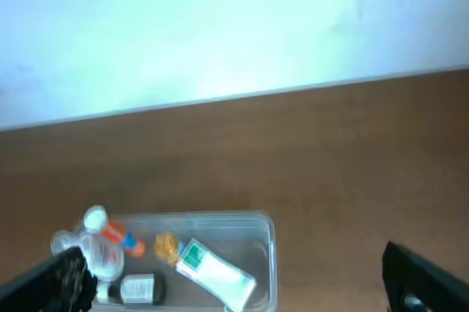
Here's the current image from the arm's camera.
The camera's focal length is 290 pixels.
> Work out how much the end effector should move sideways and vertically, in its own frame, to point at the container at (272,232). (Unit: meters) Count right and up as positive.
(0.071, -0.206)
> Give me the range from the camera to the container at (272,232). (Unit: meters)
0.427
